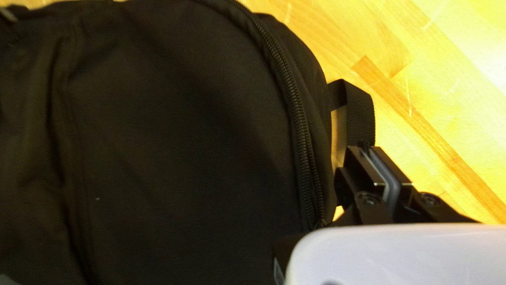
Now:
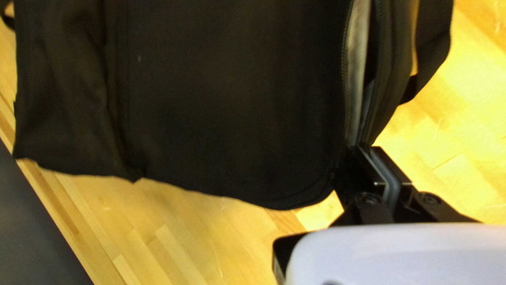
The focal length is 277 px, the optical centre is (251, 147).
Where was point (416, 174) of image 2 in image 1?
hidden
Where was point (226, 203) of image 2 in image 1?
hidden
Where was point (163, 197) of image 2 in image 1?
hidden
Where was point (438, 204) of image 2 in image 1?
on the gripper
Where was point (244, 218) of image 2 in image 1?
hidden
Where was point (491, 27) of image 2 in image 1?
[405, 112]
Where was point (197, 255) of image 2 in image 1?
out of view
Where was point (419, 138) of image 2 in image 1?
hidden
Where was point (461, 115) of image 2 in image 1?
hidden
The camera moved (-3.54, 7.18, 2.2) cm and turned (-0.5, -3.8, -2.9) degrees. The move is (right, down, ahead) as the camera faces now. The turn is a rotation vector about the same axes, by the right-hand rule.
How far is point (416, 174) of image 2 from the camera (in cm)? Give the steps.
In image 1: hidden, so can't triangulate
Depth ~ 26.6 cm
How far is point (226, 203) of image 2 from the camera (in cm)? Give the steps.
In image 1: hidden, so can't triangulate
Depth ~ 34.9 cm
